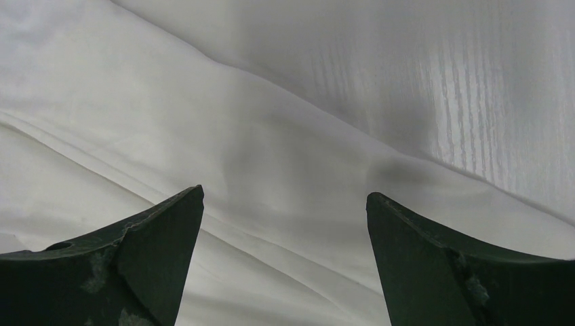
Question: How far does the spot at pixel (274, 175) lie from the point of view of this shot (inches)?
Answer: about 6.9 in

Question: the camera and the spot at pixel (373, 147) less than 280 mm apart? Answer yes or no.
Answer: yes

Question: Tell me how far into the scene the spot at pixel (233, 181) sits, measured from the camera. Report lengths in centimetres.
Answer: about 18.4 cm

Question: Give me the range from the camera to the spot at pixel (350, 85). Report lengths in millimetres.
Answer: about 148 mm

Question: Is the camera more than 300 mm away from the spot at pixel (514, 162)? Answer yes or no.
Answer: no

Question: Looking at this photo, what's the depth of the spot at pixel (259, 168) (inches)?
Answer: about 6.9 in

